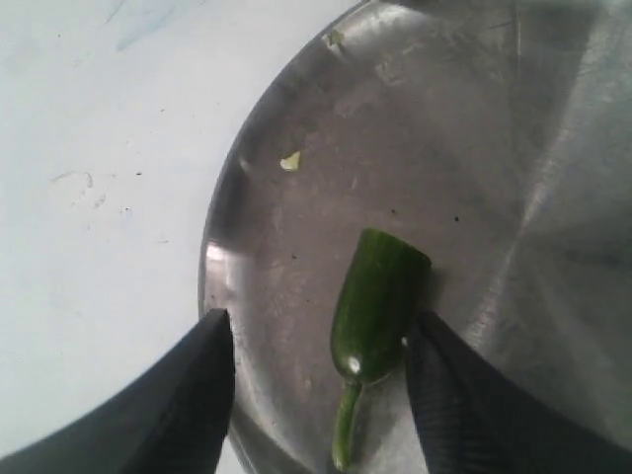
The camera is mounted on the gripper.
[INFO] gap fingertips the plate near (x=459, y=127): 12.5 centimetres
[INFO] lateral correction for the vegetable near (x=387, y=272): 2.4 centimetres to the right
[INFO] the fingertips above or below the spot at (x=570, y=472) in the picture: above
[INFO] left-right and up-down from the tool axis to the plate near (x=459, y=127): 5.9 centimetres to the right; 3.4 centimetres up
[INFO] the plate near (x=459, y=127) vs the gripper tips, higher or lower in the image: higher
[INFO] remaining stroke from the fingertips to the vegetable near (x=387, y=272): 5.2 centimetres
